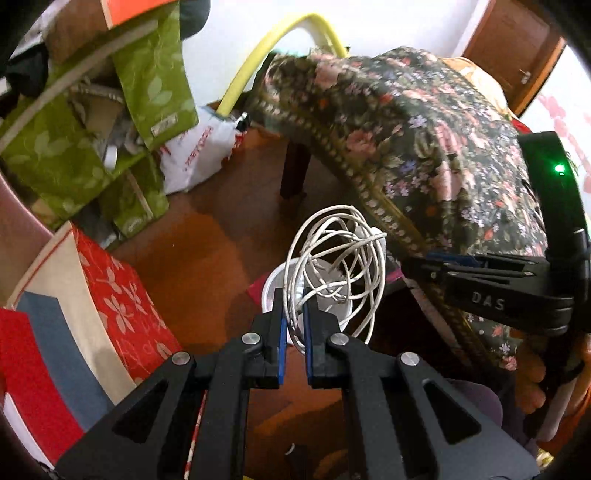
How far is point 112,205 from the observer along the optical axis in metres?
0.468

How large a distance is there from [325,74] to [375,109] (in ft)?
0.379

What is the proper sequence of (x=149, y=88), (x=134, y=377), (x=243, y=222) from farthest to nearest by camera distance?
(x=243, y=222)
(x=149, y=88)
(x=134, y=377)

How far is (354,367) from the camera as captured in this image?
0.063m

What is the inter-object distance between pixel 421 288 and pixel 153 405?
426mm

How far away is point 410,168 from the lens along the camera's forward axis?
0.965 ft

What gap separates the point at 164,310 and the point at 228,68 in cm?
94.5

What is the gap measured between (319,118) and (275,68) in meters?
0.148

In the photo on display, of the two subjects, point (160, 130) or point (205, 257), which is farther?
point (205, 257)

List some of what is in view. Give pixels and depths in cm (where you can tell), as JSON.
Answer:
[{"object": "tangled white earphone cable", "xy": [334, 266]}, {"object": "white plastic bag", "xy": [200, 155], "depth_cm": 65.9}, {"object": "white bowl", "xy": [274, 283]}, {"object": "yellow hoop", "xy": [266, 48]}, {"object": "red floral box", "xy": [122, 295], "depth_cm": 36.1}]

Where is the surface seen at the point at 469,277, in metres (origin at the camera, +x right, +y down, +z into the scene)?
(0.098, 0.022, 0.100)

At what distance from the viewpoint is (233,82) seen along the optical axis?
78.7 centimetres

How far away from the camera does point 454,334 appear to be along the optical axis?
332 millimetres

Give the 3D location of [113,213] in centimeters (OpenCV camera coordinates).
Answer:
(-52.1, -6.9, 48.9)

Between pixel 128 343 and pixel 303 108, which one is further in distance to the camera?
pixel 303 108

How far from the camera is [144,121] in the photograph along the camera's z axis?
315 mm

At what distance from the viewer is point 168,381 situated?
52mm

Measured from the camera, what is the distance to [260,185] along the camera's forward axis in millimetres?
773
